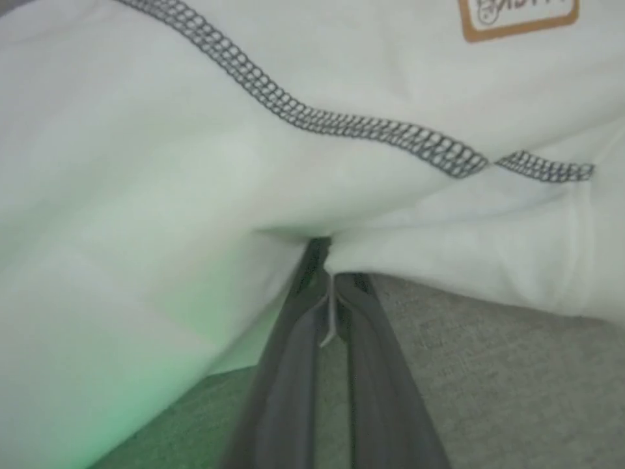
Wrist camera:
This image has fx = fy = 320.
Operator: Estimate the distance that separates pixel (499,413) and pixel (584,366). Answer in m.
Robot: 0.03 meters
Operator: What depth does the camera see pixel (584,366) at?
Options: 0.08 meters | 0.15 meters | 0.29 meters | 0.53 meters
Robot: 0.08 meters
Operator: What's the depth to pixel (624,413)?
Options: 0.12 meters | 0.18 meters | 0.08 meters
Robot: 0.08 meters
Operator: How far away from the viewer does pixel (598,383) sit?
Options: 0.08 meters | 0.12 meters
Robot: 0.08 meters
Operator: Is pixel (527,376) nearer than 0.2 meters to the camera or not?
Options: Yes | No
Robot: Yes
Operator: please estimate depth for pixel (494,415)
Options: 0.05 meters | 0.08 meters
Robot: 0.08 meters
